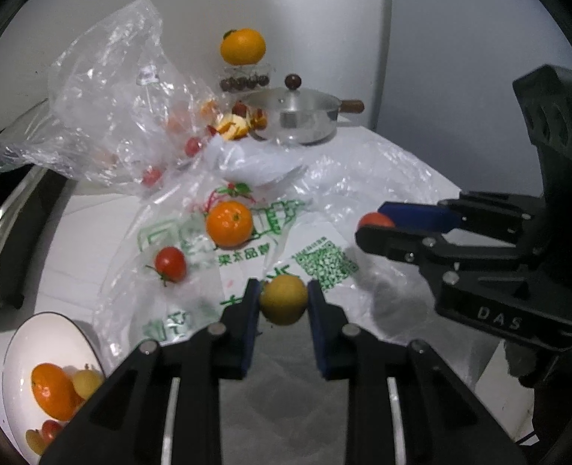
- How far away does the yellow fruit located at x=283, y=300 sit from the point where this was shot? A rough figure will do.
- About 0.10 meters
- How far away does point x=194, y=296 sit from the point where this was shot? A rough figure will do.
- About 0.16 meters
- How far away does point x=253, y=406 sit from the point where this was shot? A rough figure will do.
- About 0.11 meters
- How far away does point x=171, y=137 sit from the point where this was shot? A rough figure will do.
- About 0.25 meters
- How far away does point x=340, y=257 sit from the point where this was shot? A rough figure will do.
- About 0.20 meters
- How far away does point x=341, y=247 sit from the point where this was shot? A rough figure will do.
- About 0.21 meters
